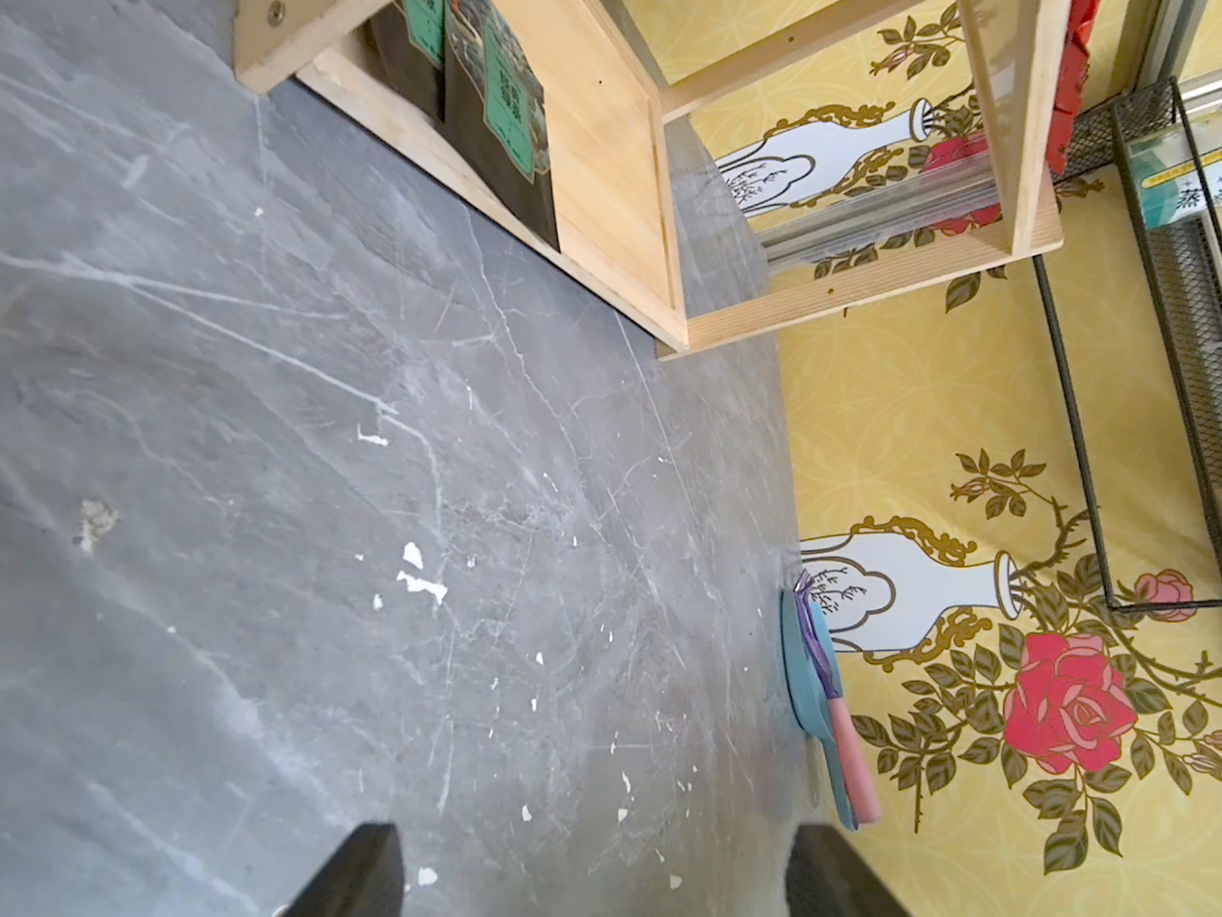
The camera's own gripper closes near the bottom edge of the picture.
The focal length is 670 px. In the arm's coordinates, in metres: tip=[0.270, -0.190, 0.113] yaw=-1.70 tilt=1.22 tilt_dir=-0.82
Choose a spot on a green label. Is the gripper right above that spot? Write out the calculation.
Green label: at (510, 103)
Where the gripper would land: (153, 819)
Gap right in the picture ~ 0.073 m
Gap up in the picture ~ 0.246 m
Picture right, in the arm's axes = (cos(yaw), sin(yaw)) = (cos(-1.70), sin(-1.70)) = (-0.129, -0.992)
Picture up, in the arm's axes = (-sin(yaw), cos(yaw)) = (0.992, -0.129)
Move = gap right * picture right + gap up * picture up = 0.073 * (-0.129, -0.992) + 0.246 * (0.992, -0.129) = (0.235, -0.104) m
Goal = tip + move = (0.270, -0.190) + (0.235, -0.104) = (0.505, -0.294) m
Distance to move = sqrt(0.235**2 + (-0.104)**2) = 0.257 m
Lined up (within 0.02 m)? 0.257 >= 0.02, so no
